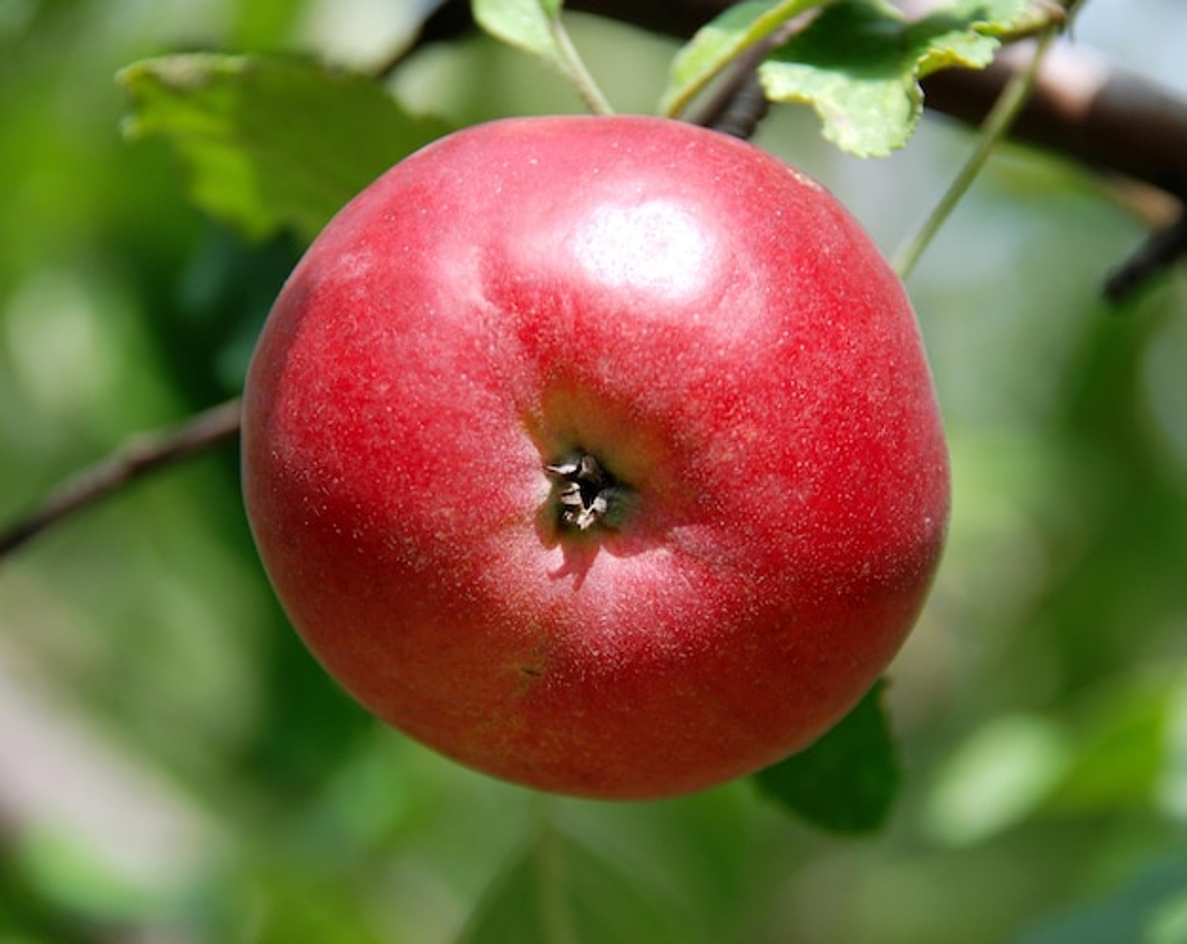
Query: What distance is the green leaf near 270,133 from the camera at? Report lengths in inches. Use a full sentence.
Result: The z-distance from the camera to the green leaf near 270,133 is 12.3 inches.
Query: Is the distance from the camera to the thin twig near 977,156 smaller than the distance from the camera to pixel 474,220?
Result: no
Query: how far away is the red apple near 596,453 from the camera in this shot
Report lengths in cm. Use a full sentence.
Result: The red apple near 596,453 lies at roughly 24.7 centimeters from the camera.
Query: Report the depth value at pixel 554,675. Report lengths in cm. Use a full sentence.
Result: Looking through the camera, pixel 554,675 is about 24.3 centimeters away.
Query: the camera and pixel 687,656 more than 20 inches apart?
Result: no
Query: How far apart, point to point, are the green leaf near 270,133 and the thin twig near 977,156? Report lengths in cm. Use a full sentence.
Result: Between the green leaf near 270,133 and the thin twig near 977,156, the distance is 8.8 centimeters.
